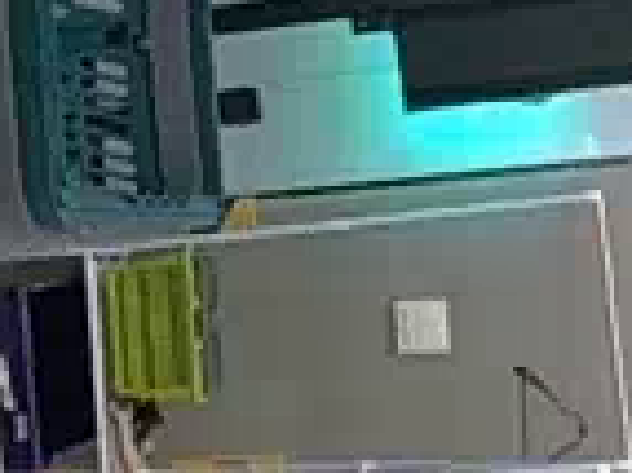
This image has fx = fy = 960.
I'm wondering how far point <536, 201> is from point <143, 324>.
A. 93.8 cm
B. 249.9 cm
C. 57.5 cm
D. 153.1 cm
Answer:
A
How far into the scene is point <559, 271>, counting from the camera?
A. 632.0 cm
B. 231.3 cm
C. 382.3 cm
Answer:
B
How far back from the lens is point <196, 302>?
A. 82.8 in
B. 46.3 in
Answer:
A
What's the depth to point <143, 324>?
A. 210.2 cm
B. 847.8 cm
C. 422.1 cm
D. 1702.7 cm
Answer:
A
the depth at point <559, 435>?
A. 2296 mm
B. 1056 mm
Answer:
A
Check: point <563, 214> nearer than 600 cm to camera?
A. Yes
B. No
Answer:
A
